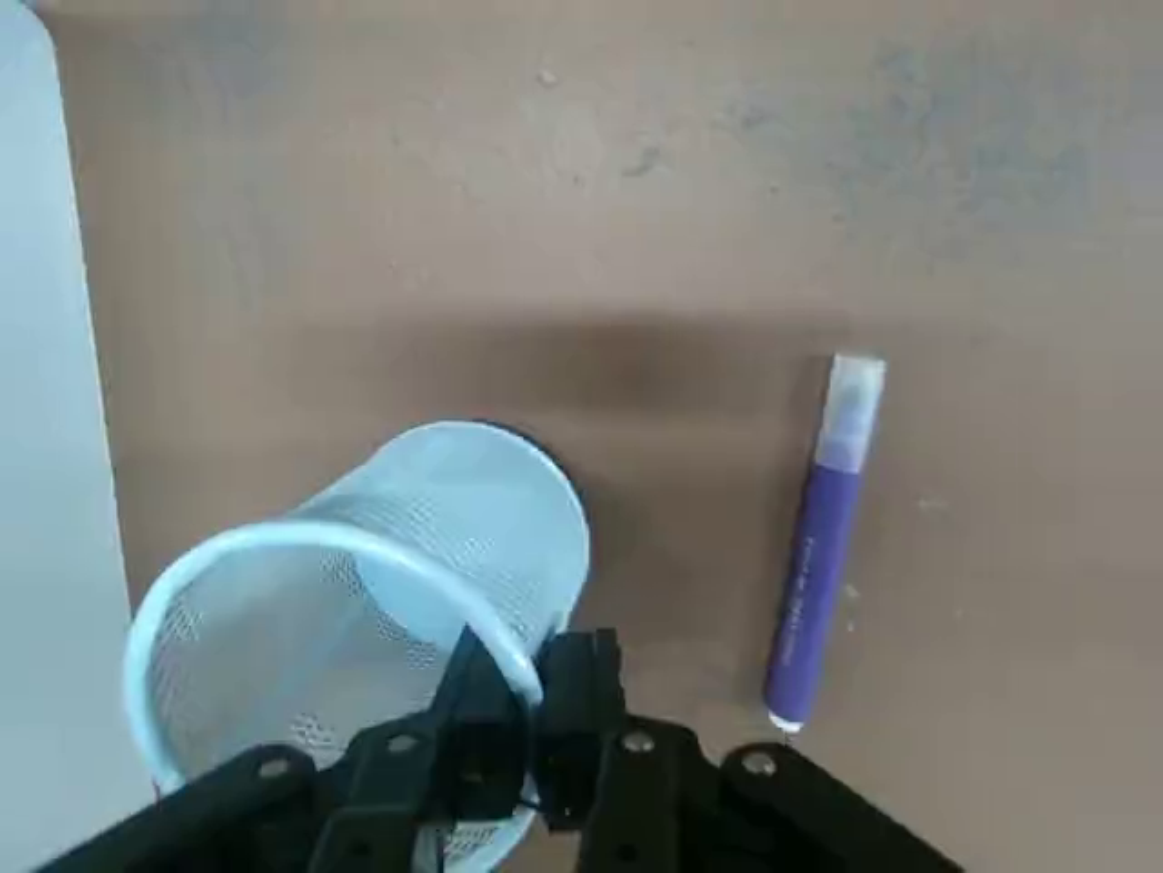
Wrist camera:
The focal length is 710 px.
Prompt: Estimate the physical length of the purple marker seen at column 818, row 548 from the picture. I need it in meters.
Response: Approx. 0.132 meters

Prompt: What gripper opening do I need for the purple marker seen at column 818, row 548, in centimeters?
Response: Approx. 1.7 centimeters

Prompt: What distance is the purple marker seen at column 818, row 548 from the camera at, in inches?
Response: Approx. 9.0 inches

